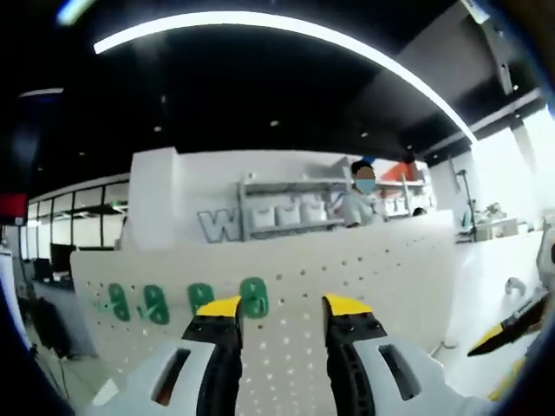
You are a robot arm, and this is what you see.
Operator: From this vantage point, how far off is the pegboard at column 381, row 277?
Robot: 0.7 ft
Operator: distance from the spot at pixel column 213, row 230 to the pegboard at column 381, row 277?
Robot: 8.2 ft
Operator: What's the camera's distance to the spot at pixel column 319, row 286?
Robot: 0.6 ft
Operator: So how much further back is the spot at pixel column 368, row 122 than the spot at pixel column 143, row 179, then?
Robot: 1.3 ft
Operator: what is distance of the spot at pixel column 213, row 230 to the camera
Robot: 8.1 ft
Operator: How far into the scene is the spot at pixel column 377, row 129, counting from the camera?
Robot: 8.6 ft
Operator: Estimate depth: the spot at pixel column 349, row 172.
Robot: 8.3 ft
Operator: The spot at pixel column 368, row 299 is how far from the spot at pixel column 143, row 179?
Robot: 9.3 ft
